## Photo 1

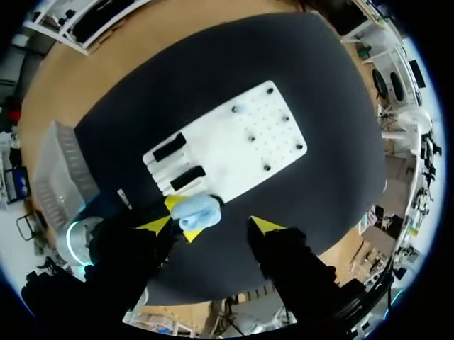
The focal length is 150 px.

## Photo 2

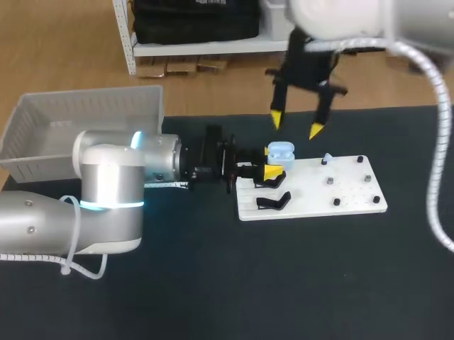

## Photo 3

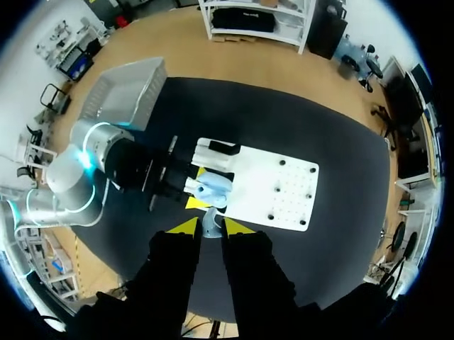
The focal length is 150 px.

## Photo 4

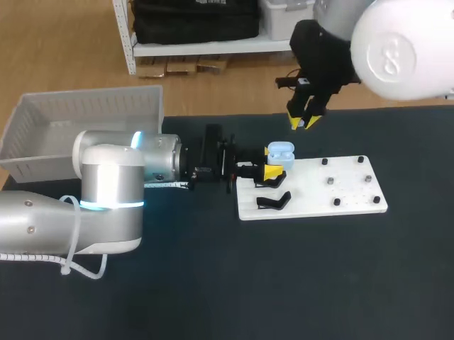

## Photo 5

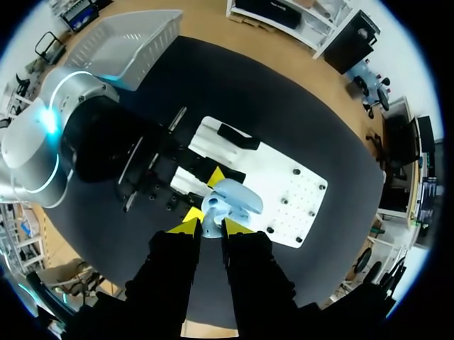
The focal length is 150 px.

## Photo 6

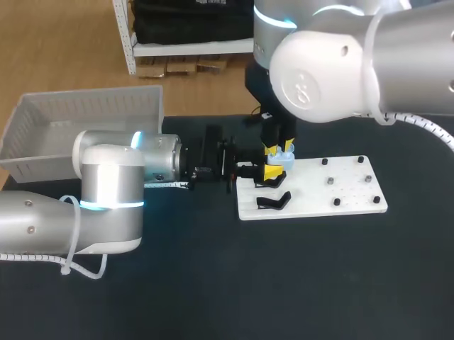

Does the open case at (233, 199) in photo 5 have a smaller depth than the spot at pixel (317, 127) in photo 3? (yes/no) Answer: yes
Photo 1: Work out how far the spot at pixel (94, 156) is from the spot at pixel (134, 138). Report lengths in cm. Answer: 13.7
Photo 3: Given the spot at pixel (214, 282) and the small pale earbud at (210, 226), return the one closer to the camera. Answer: small pale earbud at (210, 226)
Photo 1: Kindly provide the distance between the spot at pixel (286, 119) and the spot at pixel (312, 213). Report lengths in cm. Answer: 22.3
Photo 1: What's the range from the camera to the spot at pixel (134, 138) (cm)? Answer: 27.2
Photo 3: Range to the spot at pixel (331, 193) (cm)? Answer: 28.5
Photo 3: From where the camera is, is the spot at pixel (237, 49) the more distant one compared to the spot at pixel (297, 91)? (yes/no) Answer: yes
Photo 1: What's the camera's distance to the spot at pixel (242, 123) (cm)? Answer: 26.3
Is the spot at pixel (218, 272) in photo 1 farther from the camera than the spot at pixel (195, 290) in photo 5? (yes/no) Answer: yes
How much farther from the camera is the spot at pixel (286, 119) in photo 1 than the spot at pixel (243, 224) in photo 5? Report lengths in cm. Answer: 12.2
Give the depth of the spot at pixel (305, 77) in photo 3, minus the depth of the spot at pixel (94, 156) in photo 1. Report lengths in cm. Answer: 87.8
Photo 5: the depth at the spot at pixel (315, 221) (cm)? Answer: 26.4
